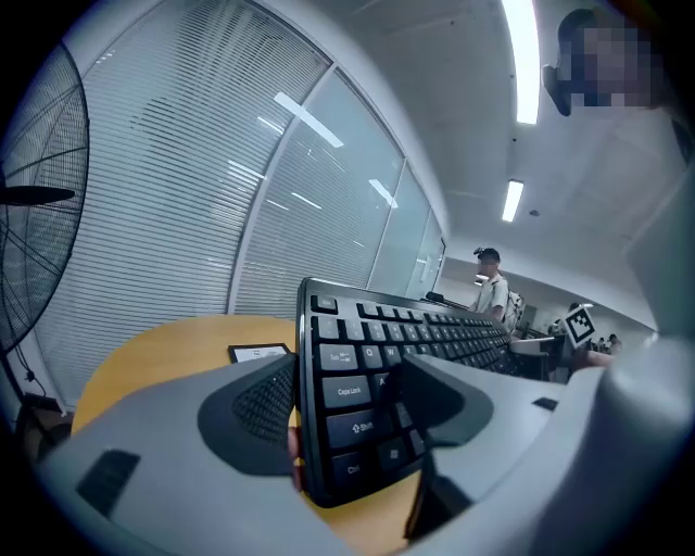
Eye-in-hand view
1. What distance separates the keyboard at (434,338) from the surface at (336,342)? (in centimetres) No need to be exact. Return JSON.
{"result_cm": 8}
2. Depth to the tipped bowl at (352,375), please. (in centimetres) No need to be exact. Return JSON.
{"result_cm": null}
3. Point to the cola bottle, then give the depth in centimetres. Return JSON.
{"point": null, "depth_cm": null}
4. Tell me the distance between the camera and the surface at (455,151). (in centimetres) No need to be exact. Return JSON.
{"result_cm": 164}
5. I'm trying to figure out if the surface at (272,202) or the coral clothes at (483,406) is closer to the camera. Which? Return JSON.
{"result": null}
